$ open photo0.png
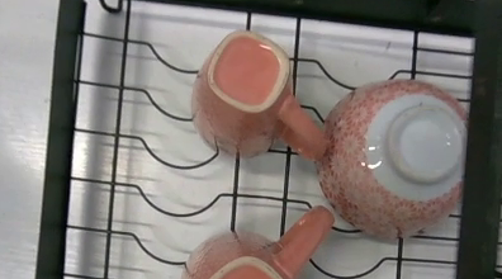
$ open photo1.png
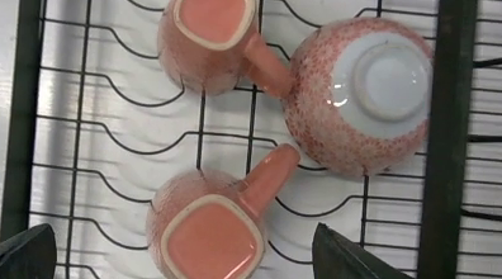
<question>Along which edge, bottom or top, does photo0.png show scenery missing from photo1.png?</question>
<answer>top</answer>
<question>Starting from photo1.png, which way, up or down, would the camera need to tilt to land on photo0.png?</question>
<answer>up</answer>
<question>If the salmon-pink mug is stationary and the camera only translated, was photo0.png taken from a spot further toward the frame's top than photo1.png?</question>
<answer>yes</answer>
